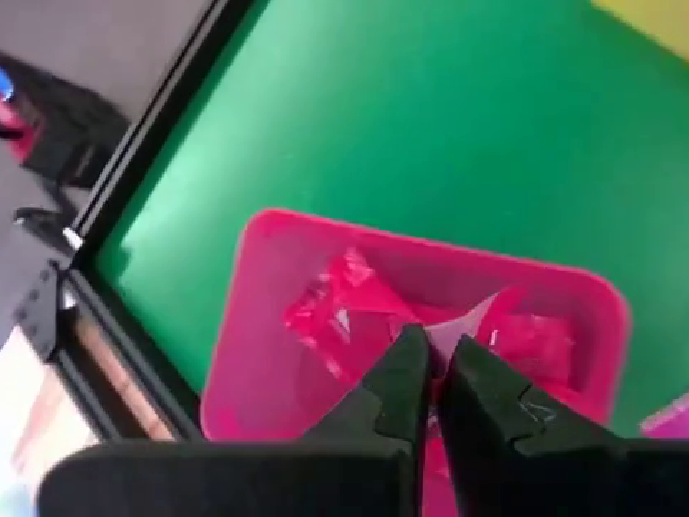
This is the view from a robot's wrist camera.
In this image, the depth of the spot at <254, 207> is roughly 33.6 centimeters.
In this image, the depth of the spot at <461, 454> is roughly 7.9 centimeters.
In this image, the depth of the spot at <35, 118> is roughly 127.2 centimeters.
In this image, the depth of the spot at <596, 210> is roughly 22.9 centimeters.
